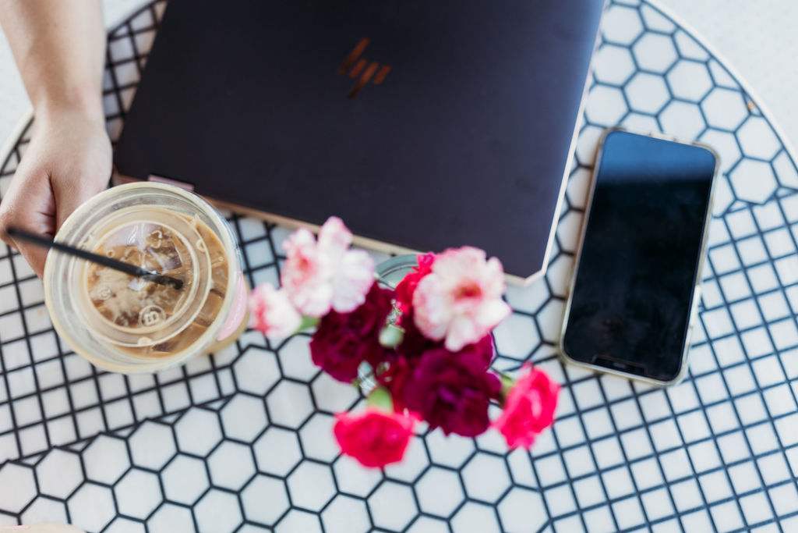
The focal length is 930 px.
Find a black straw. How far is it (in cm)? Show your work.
Position in the image: (95, 258)
Opposite edges: (5, 231), (181, 286)
Apparent size = sqrt((181 - 5)^2 + (286 - 231)^2) = 184 px
Actual size ≈ 9.0 cm
Distance from the camera = focal length * actual size / apparent size = 930 * 9.0 / 184 = 45.5 cm
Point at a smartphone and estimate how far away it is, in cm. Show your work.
Position in the image: (639, 258)
Opposite edges: (620, 373), (661, 138)
Apparent size = sqrt((661 - 620)^2 + (373 - 138)^2) = 239 px
Actual size ≈ 16.0 cm
Distance from the camera = focal length * actual size / apparent size = 930 * 16.0 / 239 = 62.3 cm
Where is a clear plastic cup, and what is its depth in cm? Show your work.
Position in the image: (139, 303)
Opposite edges: (44, 299), (239, 262)
Apparent size = sqrt((239 - 44)^2 + (299 - 262)^2) = 198 px
Actual size ≈ 11.0 cm
Distance from the camera = focal length * actual size / apparent size = 930 * 11.0 / 198 = 51.7 cm
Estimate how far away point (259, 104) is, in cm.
62.3
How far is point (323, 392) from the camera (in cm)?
62.8
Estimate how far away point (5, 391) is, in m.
0.64
